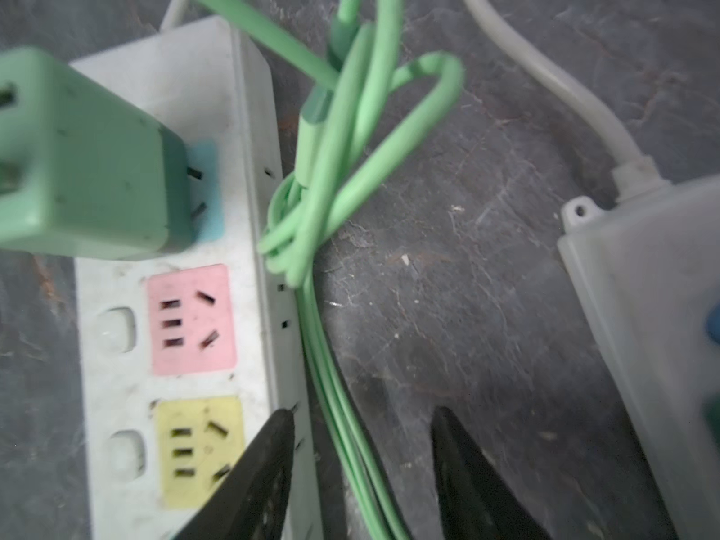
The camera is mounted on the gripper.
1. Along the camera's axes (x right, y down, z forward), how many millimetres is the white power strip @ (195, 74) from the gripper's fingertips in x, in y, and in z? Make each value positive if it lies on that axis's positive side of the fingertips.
(-60, -113, 16)
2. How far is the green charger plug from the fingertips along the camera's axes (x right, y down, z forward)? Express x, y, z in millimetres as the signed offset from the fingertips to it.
(-66, -68, -27)
